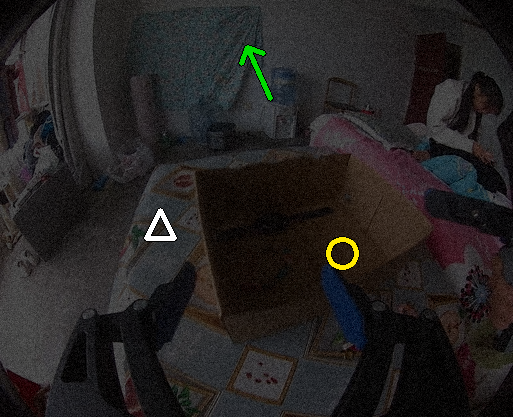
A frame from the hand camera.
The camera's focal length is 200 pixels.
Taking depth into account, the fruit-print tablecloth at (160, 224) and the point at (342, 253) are 331 millimeters apart.
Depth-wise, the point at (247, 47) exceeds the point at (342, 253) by 1017 millimeters.
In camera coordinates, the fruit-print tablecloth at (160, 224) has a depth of 342 millimeters.
